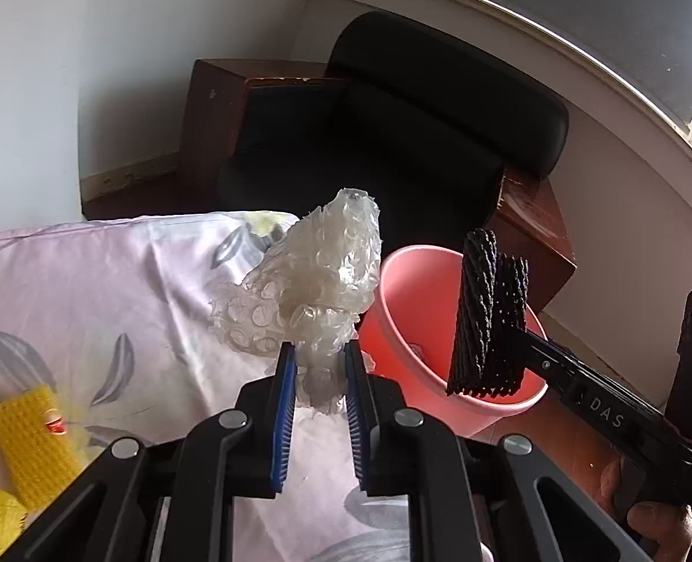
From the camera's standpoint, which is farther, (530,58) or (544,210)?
(530,58)

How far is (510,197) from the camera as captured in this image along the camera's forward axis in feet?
2.04

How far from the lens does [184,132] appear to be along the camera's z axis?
76.4 centimetres

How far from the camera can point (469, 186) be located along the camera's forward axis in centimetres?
93.4

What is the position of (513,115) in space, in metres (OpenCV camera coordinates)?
(0.504, -0.478, 0.879)

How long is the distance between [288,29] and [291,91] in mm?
766

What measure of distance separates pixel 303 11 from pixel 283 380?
1.63 metres

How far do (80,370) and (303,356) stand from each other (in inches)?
7.73

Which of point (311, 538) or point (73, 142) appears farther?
point (73, 142)

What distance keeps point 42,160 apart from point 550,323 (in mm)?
1792

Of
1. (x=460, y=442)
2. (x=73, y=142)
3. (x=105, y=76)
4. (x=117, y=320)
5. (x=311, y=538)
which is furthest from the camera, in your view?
(x=105, y=76)

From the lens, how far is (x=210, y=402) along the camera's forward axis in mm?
230

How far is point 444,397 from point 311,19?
1544 mm

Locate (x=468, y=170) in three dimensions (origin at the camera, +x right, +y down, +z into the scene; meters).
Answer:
(0.350, -0.308, 0.928)

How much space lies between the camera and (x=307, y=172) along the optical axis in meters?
0.79

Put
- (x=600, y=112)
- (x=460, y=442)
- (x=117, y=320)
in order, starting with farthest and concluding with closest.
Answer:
(x=600, y=112) > (x=117, y=320) > (x=460, y=442)

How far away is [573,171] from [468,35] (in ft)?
1.93

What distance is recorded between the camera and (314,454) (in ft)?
0.76

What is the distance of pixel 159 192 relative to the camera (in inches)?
42.53

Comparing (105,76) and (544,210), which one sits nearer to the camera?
(544,210)

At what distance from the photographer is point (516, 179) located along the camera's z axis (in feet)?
2.57

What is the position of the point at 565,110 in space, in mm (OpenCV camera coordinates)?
(709, -525, 868)

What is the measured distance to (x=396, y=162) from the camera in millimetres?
996
